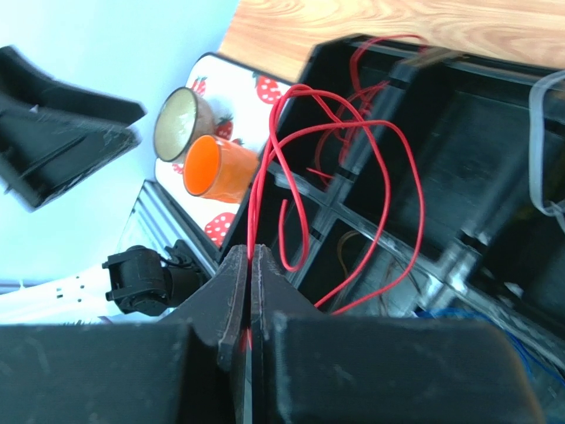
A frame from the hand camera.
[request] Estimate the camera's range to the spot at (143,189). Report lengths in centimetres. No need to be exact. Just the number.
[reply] 80
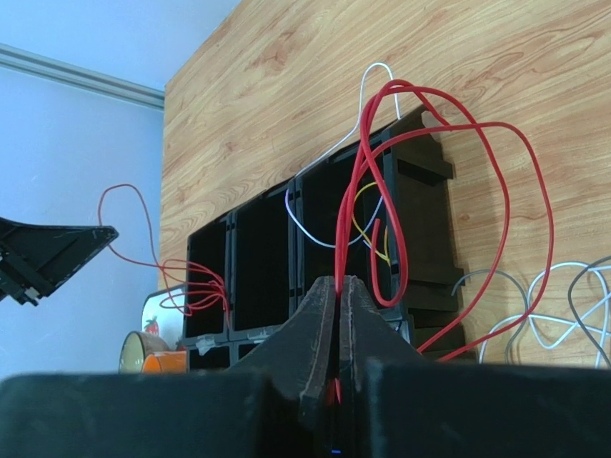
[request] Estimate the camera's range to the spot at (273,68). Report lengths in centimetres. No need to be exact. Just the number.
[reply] 65
